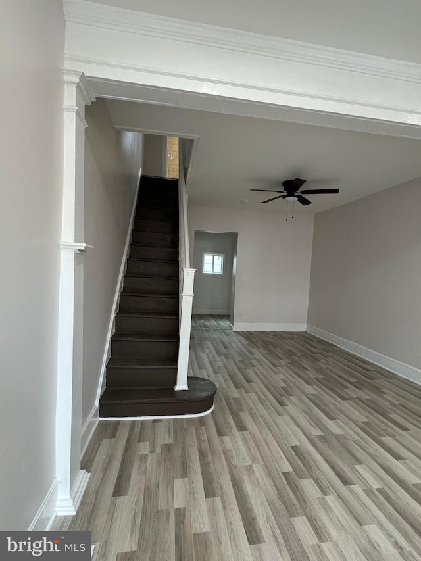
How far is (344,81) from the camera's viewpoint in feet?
5.25

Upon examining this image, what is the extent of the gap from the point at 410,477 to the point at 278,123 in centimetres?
298

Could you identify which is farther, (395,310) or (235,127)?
(395,310)

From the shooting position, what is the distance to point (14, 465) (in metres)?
1.07

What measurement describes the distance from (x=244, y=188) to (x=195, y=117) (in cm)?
215

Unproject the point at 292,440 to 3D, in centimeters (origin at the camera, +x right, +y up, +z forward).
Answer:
(68, -134, 225)

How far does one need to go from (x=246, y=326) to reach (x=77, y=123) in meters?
5.27

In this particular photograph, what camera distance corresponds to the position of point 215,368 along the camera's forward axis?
3.75 meters

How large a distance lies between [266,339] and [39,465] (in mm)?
4613

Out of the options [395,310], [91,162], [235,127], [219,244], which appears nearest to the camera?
[91,162]

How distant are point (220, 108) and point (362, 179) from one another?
3.06m

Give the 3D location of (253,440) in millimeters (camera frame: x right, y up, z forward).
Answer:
(356, -1326, 2225)

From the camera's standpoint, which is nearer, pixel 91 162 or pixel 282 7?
pixel 282 7

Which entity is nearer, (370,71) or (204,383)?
(370,71)

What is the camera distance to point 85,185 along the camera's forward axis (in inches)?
71.4

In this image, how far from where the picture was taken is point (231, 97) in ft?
4.97

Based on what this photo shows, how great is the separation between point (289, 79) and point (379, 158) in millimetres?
2204

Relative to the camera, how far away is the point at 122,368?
106 inches

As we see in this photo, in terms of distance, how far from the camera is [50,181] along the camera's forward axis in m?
1.28

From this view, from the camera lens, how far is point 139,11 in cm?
138

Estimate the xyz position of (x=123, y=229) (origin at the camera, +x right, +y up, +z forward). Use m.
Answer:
(-1.16, 0.67, 3.58)

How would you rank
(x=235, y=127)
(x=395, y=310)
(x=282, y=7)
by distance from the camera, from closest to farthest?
(x=282, y=7)
(x=235, y=127)
(x=395, y=310)

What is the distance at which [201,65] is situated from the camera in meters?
1.47
